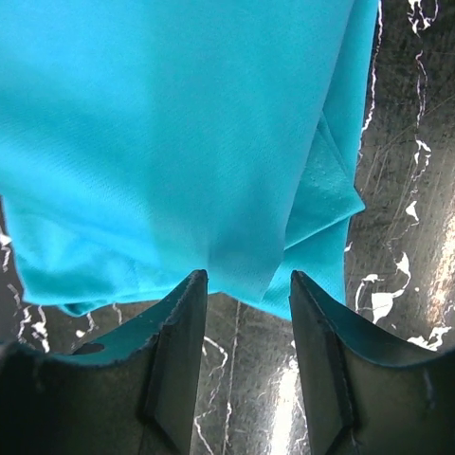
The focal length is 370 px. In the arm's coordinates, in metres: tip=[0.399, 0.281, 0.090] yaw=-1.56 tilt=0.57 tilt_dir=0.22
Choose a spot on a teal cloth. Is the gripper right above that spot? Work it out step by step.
Teal cloth: at (157, 139)
Going straight down, the gripper lands at: (249, 270)
Error right in the picture ≈ -0.035 m
Error up in the picture ≈ 0.054 m
Picture right, in the arm's axes = (cos(yaw), sin(yaw)) = (cos(-1.56), sin(-1.56)) = (0.011, -1.000)
Picture up, in the arm's axes = (-sin(yaw), cos(yaw)) = (1.000, 0.011)
Move = error right · picture right + error up · picture up = -0.035 · (0.011, -1.000) + 0.054 · (1.000, 0.011) = (0.054, 0.036) m
Goal = tip + move = (0.399, 0.281) + (0.054, 0.036) = (0.453, 0.317) m
Distance to move = √(0.054² + 0.036²) = 0.065 m
Lined up (within 0.02 m)? 0.065 ≥ 0.02, so no
